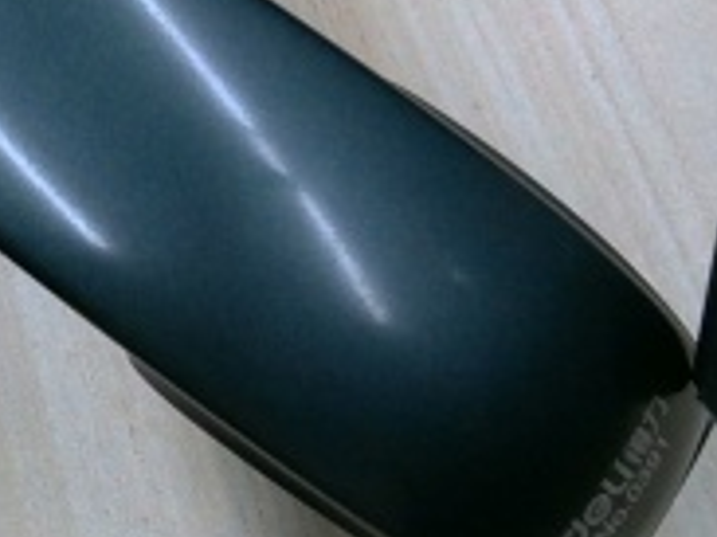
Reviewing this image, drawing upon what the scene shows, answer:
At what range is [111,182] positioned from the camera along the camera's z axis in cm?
7.9

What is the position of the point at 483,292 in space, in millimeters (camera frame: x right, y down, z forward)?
(12, 2, 85)

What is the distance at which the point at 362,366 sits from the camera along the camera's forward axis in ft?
0.27

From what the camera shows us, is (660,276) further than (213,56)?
Yes

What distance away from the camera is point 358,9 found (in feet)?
0.53

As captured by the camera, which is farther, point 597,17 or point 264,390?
point 597,17

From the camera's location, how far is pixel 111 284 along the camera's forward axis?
0.260 feet

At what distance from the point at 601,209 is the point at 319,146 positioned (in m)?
0.09

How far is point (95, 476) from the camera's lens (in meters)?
0.15

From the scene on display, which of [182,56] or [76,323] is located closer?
[182,56]

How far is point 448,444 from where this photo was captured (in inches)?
3.35

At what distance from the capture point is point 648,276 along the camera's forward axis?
15.4 centimetres

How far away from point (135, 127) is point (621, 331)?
0.05 meters

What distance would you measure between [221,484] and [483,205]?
0.279 feet

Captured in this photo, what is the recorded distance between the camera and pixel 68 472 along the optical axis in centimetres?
15.0

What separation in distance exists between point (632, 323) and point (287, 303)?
0.127 ft

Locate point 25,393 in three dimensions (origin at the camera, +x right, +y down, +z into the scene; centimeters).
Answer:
(-6.1, 2.3, 15.2)

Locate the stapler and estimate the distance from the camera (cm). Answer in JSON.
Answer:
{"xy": [209, 209], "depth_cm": 7.9}
